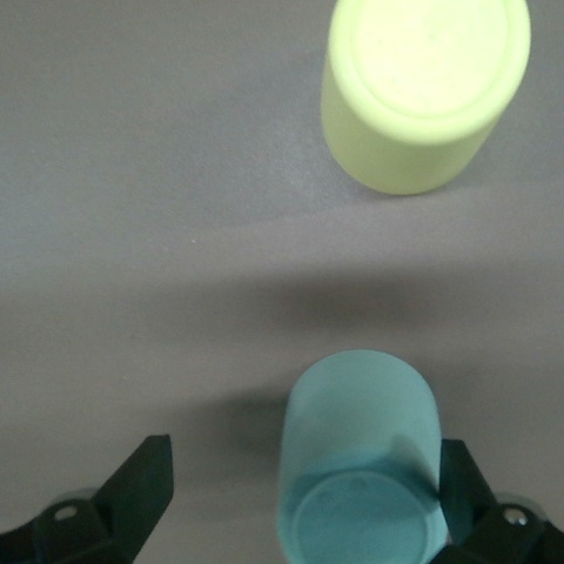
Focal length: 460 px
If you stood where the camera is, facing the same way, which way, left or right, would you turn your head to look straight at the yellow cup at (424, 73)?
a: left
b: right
b
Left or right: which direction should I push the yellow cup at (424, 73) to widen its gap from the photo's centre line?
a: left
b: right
b
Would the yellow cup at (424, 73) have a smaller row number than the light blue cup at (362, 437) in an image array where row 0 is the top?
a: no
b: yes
b
